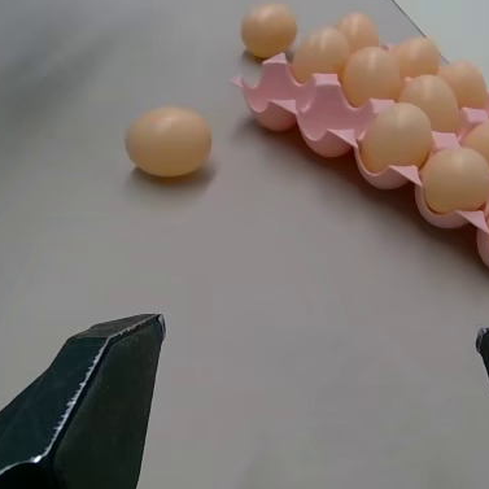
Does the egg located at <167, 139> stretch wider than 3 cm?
yes

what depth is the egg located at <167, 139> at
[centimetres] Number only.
27.8

